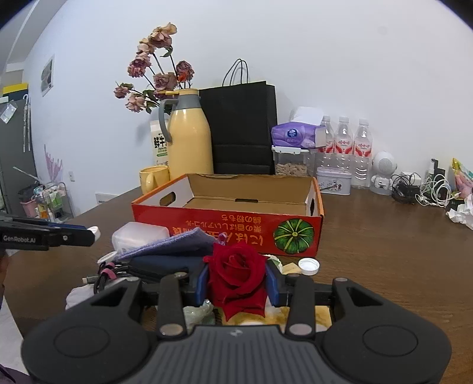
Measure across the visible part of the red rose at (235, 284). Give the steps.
Actual size ≈ 4.1 cm
Edges: (235, 244), (235, 315)
Size in the image = 315 - 244 = 71 px
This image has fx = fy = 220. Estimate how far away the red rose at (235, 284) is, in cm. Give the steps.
Distance from the camera = focal length * actual size / size in the image = 220 * 4.1 / 71 = 12.7 cm
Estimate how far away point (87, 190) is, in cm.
134.4
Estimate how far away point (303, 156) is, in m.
0.576
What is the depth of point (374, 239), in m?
0.350
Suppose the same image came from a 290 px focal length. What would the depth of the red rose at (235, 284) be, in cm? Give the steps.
Distance from the camera = focal length * actual size / size in the image = 290 * 4.1 / 71 = 16.7 cm
